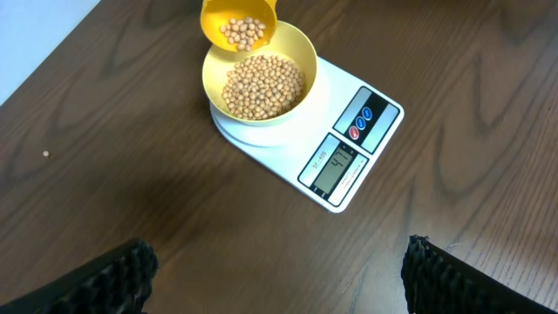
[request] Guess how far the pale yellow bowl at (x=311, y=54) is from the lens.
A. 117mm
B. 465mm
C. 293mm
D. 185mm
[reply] C. 293mm
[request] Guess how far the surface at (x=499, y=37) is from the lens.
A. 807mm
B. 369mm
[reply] B. 369mm
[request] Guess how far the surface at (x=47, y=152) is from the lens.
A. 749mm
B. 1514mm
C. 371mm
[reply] C. 371mm
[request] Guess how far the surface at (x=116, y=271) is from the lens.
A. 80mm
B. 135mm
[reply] A. 80mm
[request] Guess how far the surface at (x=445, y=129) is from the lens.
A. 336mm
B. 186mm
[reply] A. 336mm
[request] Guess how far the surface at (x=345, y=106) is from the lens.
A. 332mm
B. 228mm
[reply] A. 332mm
